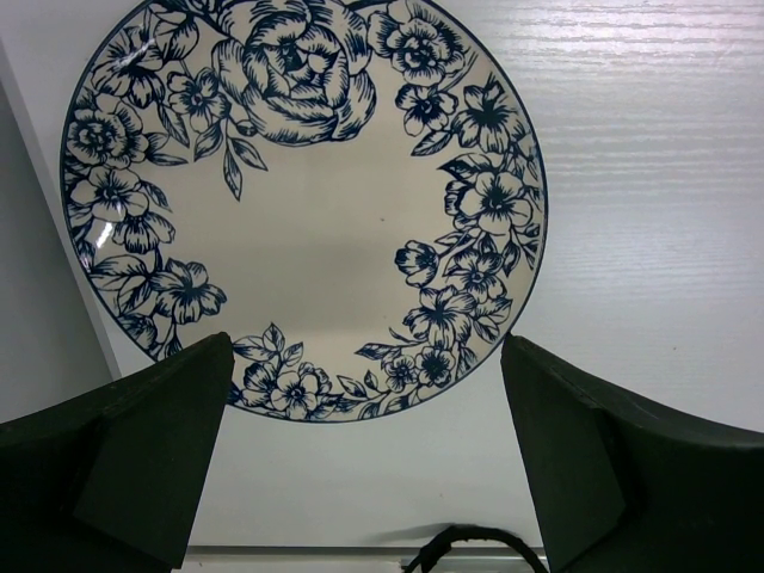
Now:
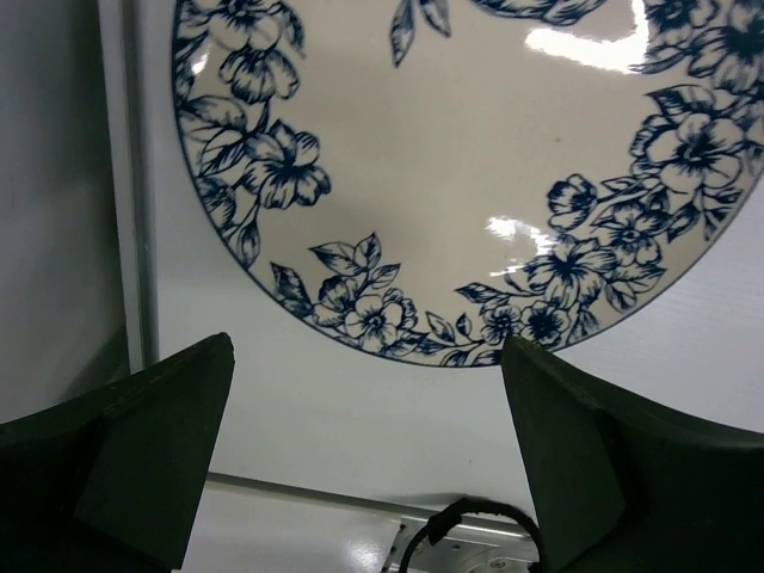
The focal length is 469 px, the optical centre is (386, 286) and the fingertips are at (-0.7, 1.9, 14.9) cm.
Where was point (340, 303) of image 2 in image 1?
[264, 384]
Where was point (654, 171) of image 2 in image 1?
[473, 222]
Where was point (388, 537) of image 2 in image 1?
out of view
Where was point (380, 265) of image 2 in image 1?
[287, 347]
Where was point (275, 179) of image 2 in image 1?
[182, 301]
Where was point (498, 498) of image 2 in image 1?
[484, 523]
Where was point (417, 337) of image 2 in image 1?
[334, 398]
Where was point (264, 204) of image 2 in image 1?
[179, 322]
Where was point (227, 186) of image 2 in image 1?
[145, 317]
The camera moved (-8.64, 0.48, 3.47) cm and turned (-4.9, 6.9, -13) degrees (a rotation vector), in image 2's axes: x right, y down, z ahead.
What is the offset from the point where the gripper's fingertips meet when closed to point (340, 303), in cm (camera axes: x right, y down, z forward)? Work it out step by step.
In image 1: (264, 384)
Lens distortion: small
Corrected for the turn = (264, 384) rotated by (4.9, -6.9, 13) degrees = (188, 309)
Disparity in x = 188 - 340 = -152 px
Pixels from centre = 188 - 386 = -198 px
Depth = (focal length * move right - pixels from centre * move ahead) / disparity = (469 * (-8.64) - (-198) * 3.47) / (-152) = (-4052.16 - (-687.06)) / (-152) = -3365.1 / (-152) = 22.1 cm
Right of the camera = (x - centre x) * depth / focal length = (340 - 386) * 22.1 / 469 = -2.2 cm
Down from the camera = (y - centre y) * depth / focal length = (303 - 286) * 22.1 / 469 = 0.8 cm
From the fingertips = (right, down, depth) - fingertips = (-2.2, 0.8, 22.1) - (-0.7, 1.9, 14.9) = (-1.5, -1.1, 7.2) cm
Between the fingers? no
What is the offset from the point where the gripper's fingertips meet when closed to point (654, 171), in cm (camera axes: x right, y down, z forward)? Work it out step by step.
In image 1: (473, 222)
Lens distortion: small
Corrected for the turn = (473, 222) rotated by (4.9, -6.9, 13) degrees = (433, 197)
Disparity in x = 433 - 654 = -221 px
Pixels from centre = 433 - 386 = 47 px
Depth = (focal length * move right - pixels from centre * move ahead) / disparity = (469 * (-8.64) - 47 * 3.47) / (-221) = (-4052.16 - 163.09) / (-221) = -4215.25 / (-221) = 19.1 cm
Right of the camera = (x - centre x) * depth / focal length = (654 - 386) * 19.1 / 469 = 10.9 cm
Down from the camera = (y - centre y) * depth / focal length = (171 - 286) * 19.1 / 469 = -4.7 cm
From the fingertips = (right, down, depth) - fingertips = (10.9, -4.7, 19.1) - (-0.7, 1.9, 14.9) = (11.6, -6.6, 4.2) cm
Between the fingers? no
